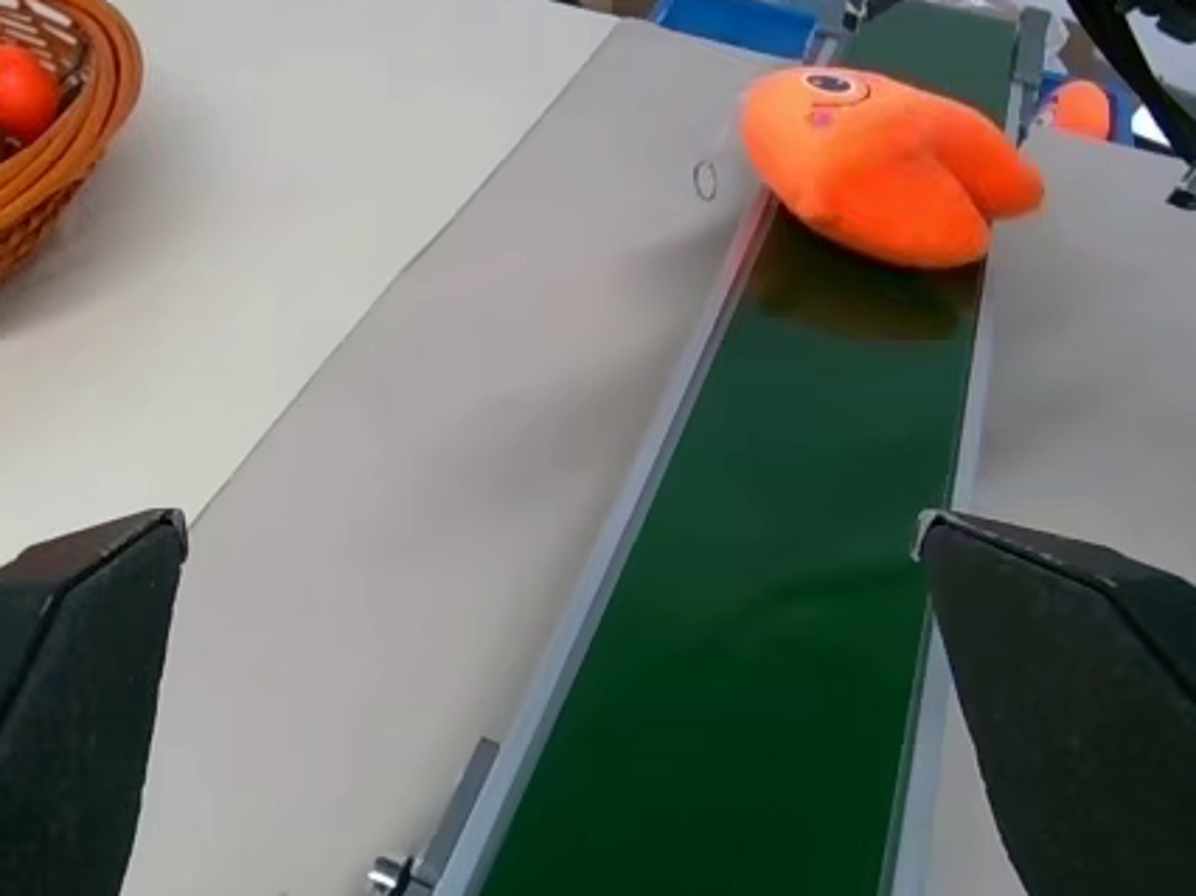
Prompt: With y measured downward from the top of the image, whose center has the higher y number, the toy at x=882, y=161 or the belt at x=762, y=644?
Response: The belt.

Prompt: Using top-left origin pixel coordinates, which of the toy at x=882, y=161 or the belt at x=762, y=644 has the maximum vertical coordinate?
Response: The belt.

